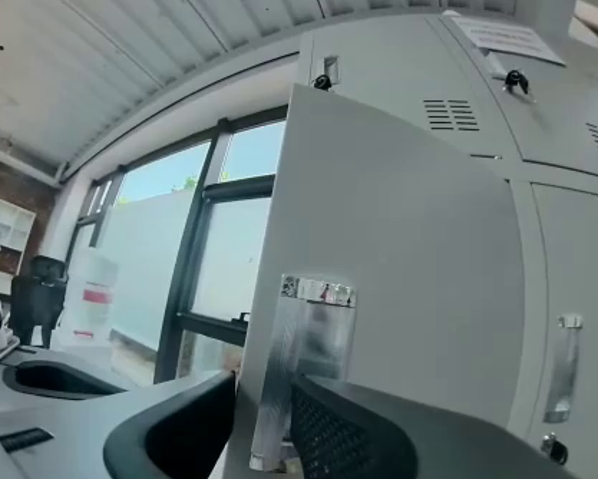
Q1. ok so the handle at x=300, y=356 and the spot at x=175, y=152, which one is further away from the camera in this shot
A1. The spot at x=175, y=152

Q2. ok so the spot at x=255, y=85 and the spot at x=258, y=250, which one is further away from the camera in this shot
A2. The spot at x=255, y=85

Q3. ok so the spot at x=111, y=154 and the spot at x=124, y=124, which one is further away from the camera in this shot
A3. The spot at x=111, y=154

